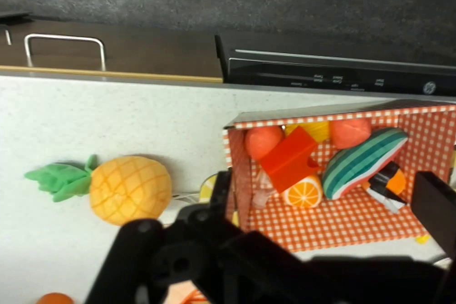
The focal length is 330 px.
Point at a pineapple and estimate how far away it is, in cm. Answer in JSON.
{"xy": [126, 185], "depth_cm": 38.0}
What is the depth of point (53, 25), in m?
0.930
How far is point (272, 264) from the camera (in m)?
0.086
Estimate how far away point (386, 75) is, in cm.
50.7
